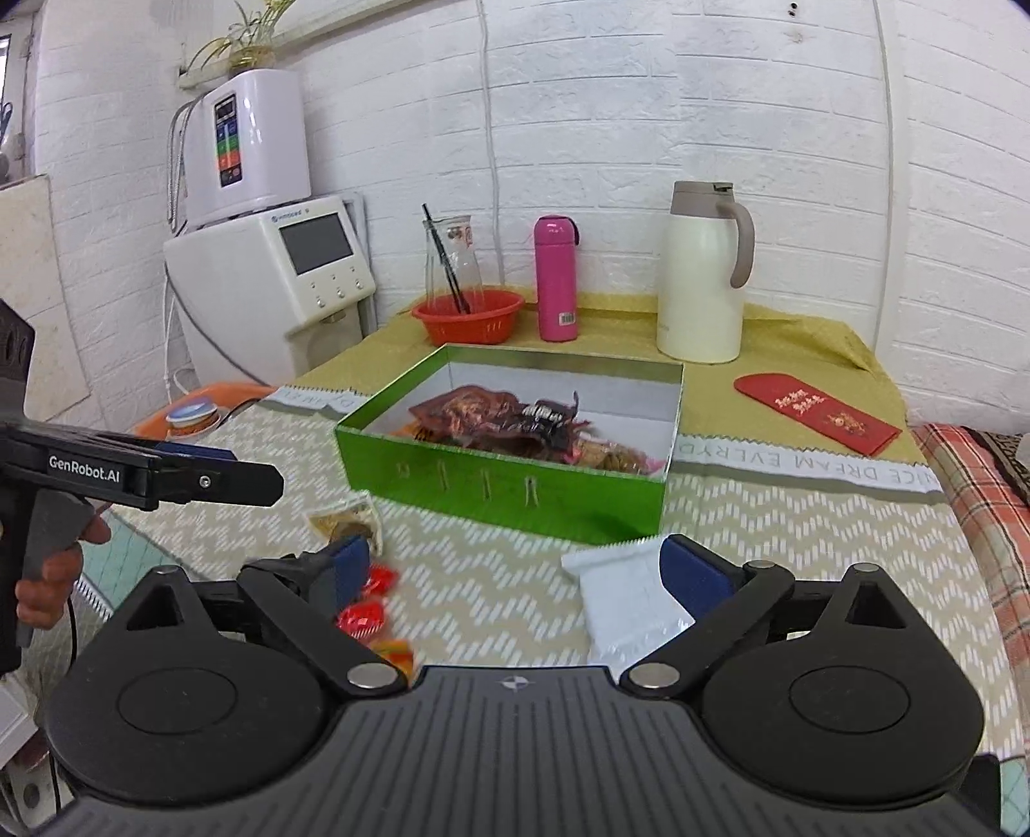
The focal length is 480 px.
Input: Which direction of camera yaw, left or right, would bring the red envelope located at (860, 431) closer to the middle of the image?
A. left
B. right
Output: B. right
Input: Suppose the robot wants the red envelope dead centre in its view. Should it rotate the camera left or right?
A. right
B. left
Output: A. right
